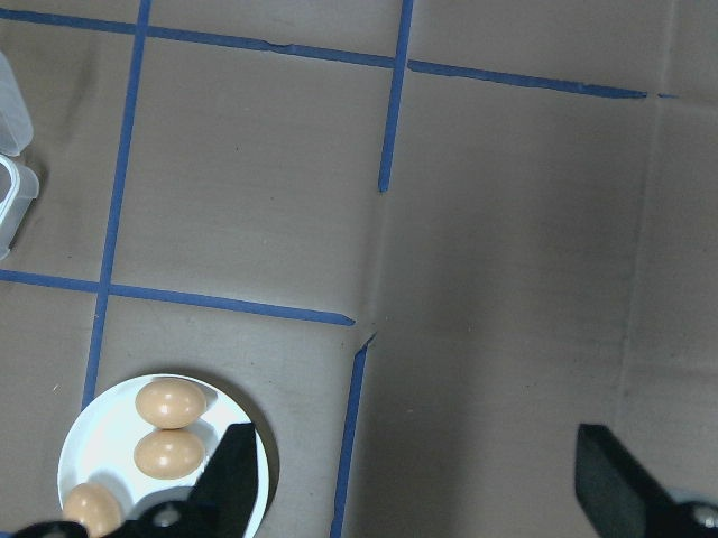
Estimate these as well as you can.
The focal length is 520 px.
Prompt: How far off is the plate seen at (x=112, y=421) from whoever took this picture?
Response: It's 46.0 cm away.

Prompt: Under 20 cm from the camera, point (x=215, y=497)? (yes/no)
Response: Yes

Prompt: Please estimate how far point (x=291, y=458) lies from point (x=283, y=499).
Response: My estimate is 3.6 cm.

